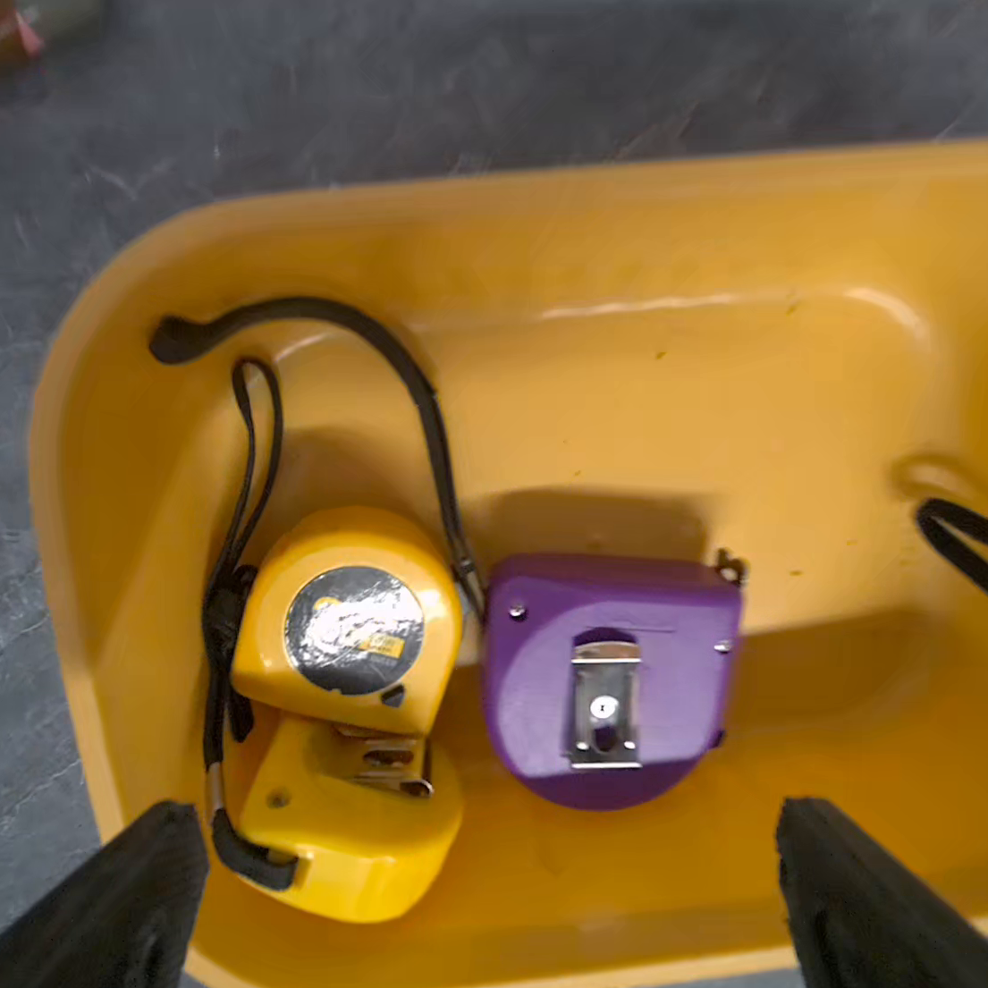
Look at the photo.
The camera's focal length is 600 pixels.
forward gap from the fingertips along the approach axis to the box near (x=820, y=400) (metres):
0.12
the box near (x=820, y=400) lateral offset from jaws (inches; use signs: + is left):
-4
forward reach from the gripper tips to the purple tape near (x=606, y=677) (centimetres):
6
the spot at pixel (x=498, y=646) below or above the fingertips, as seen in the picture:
above
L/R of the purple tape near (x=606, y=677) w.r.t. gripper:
right
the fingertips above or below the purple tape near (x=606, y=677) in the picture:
below
